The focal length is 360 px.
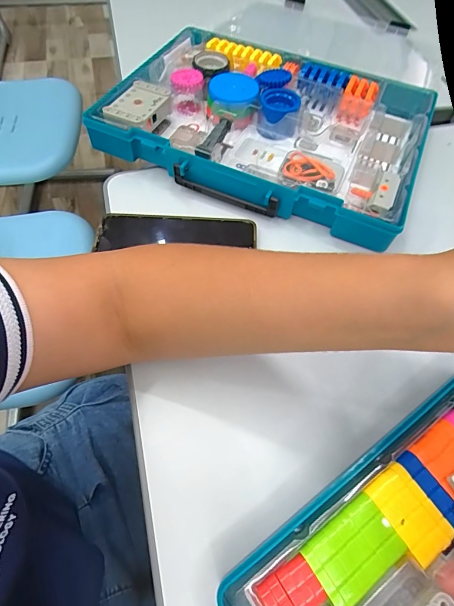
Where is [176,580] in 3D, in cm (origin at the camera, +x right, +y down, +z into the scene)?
(-3.4, 18.3, 23.5)

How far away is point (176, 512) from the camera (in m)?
0.257

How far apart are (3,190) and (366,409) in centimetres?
137.5

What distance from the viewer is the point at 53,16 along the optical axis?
5.550ft

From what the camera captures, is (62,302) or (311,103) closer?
(62,302)

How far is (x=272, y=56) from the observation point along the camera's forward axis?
1.498 ft

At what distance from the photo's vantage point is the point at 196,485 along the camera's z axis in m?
0.266

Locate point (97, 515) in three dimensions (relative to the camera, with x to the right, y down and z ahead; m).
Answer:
(-0.135, 0.222, 0.372)

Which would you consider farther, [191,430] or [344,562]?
[191,430]

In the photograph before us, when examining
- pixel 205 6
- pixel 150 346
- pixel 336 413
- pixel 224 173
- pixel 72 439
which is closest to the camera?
pixel 150 346

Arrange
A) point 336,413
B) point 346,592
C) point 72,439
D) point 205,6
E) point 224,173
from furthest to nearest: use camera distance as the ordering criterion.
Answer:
point 205,6
point 72,439
point 224,173
point 336,413
point 346,592

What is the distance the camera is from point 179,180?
38.9 cm

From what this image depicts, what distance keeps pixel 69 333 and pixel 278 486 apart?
183 mm

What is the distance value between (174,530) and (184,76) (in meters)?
0.468

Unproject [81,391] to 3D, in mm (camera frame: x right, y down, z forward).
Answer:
(-195, 118, 476)

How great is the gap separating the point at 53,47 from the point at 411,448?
2.004 m

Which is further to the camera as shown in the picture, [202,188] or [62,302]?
[202,188]

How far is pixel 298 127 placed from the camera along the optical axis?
0.434m

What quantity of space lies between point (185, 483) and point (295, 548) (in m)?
0.091

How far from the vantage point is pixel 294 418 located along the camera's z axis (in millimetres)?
285

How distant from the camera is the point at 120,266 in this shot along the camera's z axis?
25.4cm

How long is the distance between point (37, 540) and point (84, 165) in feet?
4.359

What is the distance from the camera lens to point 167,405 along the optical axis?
29.1cm
